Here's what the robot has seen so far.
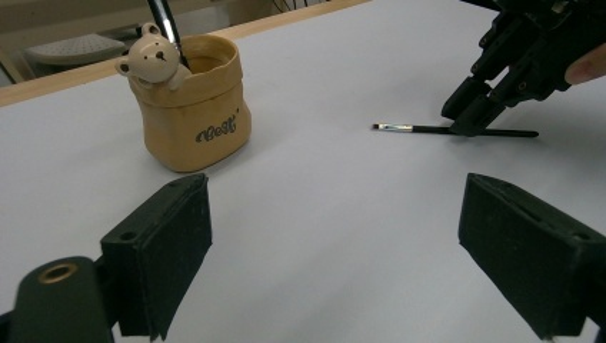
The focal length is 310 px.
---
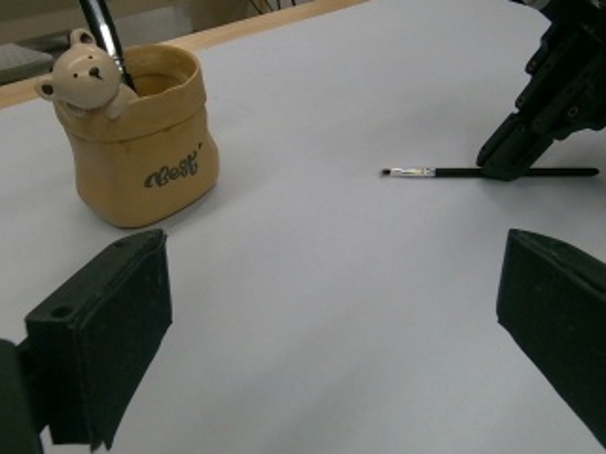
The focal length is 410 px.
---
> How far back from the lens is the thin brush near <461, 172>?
28.2 cm
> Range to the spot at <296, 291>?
21.3 cm
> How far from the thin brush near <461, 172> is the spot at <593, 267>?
21.5 cm
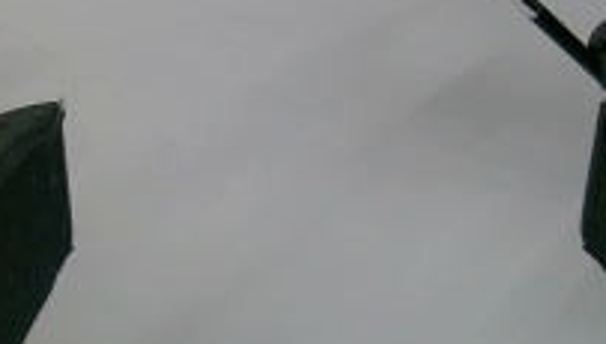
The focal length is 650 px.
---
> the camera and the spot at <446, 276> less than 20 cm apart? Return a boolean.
false
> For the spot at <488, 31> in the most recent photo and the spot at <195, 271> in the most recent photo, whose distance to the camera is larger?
the spot at <488, 31> in the most recent photo
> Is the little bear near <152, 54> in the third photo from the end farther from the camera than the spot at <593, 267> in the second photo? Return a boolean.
true
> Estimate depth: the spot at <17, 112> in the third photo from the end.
30.5 cm
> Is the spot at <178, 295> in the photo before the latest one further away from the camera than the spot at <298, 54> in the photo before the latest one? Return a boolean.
false
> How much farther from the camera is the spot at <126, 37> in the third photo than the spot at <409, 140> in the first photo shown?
7.3 cm
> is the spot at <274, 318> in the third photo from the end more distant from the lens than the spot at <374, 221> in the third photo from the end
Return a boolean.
false
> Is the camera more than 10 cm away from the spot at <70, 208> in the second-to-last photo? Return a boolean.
true
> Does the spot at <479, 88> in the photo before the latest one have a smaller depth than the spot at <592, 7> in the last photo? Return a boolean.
true
